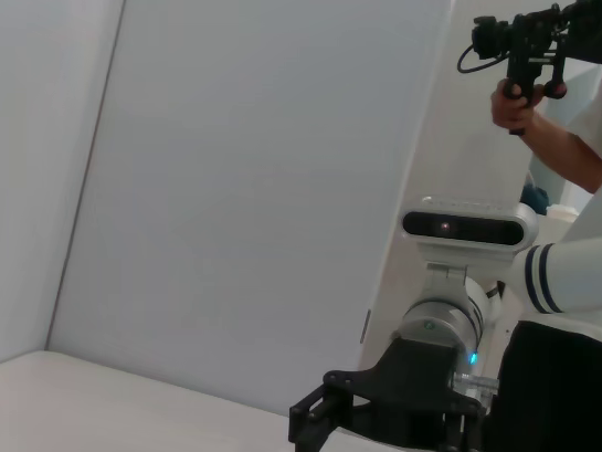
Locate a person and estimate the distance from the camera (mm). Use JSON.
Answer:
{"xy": [585, 390], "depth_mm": 980}

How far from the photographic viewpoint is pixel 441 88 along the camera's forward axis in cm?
179.4

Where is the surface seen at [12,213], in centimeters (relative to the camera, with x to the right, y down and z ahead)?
(-30.4, -1.3, 71.7)

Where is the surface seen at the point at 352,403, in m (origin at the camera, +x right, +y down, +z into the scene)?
(0.037, 0.129, 0.483)

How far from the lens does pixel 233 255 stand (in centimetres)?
84.0

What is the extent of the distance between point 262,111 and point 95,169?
22.4cm

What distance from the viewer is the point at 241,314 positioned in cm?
84.4

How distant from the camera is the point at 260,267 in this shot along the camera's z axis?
0.84 meters

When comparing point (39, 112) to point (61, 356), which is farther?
point (61, 356)

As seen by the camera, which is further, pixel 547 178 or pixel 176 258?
pixel 547 178

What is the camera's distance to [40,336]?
2.794 ft

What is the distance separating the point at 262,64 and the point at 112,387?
1.391 ft

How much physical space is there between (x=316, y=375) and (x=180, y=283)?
206 mm

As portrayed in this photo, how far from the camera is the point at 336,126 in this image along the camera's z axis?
2.653 ft

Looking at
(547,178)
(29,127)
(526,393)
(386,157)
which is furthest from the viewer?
(547,178)

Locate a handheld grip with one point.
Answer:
(525,43)

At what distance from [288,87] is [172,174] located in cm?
17.8

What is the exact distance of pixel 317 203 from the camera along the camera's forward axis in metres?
0.82

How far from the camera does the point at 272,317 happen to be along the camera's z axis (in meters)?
0.84
